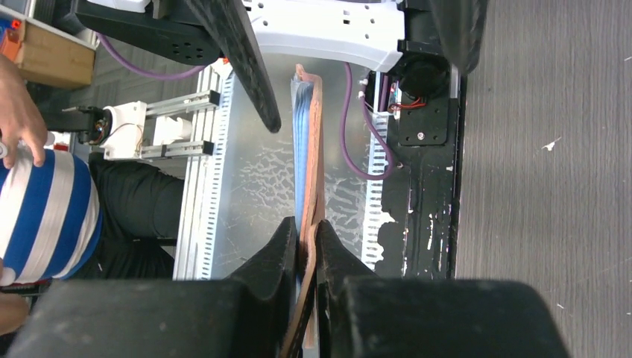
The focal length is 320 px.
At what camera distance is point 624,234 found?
1.148ft

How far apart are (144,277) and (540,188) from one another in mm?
953

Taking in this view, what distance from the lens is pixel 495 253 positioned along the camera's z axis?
16.25 inches

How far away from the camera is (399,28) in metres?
0.35

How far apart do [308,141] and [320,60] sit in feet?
1.75

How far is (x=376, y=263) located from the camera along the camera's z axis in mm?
492

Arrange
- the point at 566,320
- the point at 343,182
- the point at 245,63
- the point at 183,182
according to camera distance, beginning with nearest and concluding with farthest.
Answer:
the point at 245,63
the point at 566,320
the point at 343,182
the point at 183,182

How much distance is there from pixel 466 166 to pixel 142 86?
2.60 meters

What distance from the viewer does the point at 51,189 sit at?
0.79 meters

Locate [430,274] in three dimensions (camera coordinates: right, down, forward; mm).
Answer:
(166, 128, 451)

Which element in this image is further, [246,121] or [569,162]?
[246,121]

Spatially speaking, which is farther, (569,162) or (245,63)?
(569,162)

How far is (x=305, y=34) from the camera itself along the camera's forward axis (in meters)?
0.34

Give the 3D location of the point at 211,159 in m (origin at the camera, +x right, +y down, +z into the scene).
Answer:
(-0.226, -0.052, 0.723)

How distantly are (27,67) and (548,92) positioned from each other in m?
3.49

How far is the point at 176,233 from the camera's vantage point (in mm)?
798

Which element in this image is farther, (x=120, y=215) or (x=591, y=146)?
(x=120, y=215)

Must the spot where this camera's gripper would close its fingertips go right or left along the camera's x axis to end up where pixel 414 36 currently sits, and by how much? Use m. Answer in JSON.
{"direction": "right", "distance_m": 0.117}

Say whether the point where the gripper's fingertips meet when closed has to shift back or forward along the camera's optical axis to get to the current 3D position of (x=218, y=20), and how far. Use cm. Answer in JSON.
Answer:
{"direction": "back", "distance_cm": 4.5}

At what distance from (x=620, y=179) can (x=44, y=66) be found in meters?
3.60

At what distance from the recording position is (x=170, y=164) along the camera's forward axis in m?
0.86

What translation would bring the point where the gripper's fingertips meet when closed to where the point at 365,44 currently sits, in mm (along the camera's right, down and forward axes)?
(61, -169, 201)

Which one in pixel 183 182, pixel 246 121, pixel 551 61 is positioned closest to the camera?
pixel 551 61

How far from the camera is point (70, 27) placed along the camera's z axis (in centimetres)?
290.4

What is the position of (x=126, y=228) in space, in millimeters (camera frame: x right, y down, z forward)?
(-504, 124, 869)

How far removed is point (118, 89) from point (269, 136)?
262.0 centimetres

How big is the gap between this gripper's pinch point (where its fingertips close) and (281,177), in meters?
0.46
